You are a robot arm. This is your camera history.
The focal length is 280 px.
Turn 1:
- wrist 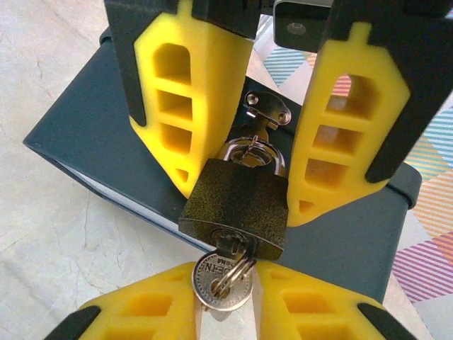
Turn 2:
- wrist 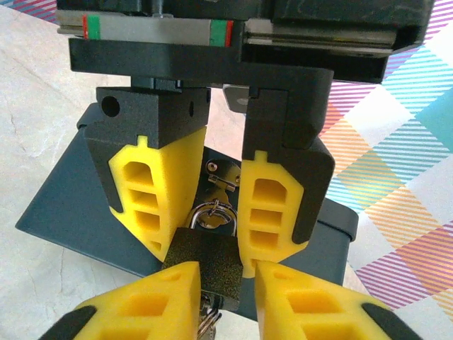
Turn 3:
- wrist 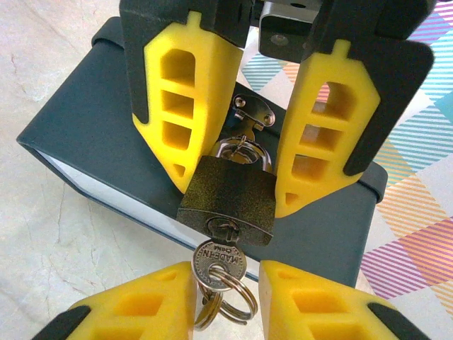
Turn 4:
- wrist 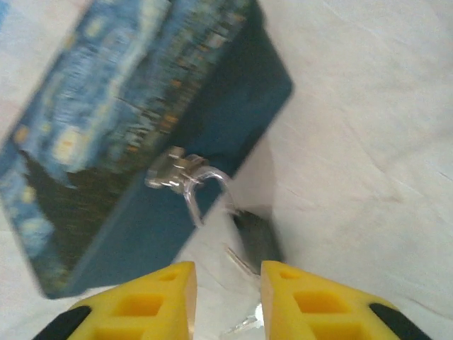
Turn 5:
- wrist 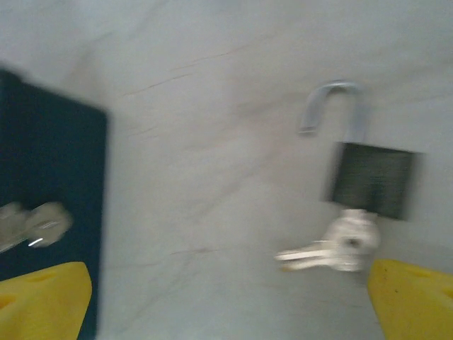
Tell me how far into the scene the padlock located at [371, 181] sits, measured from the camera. approx. 11.7cm
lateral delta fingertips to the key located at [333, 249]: 5.0cm to the right
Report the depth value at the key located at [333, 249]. approx. 13.0cm
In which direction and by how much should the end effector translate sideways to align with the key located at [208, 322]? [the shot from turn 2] 0.7cm to the left
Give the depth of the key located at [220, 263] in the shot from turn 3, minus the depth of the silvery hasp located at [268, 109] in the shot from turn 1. -3.2cm
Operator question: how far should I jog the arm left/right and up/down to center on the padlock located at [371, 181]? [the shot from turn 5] 6.1cm to the right, 1.7cm up
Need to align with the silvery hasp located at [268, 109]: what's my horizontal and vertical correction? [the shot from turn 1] 1.8cm to the right, 4.3cm up
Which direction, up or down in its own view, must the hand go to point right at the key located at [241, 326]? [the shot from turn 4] down
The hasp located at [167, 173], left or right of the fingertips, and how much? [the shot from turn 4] 2.8cm to the left
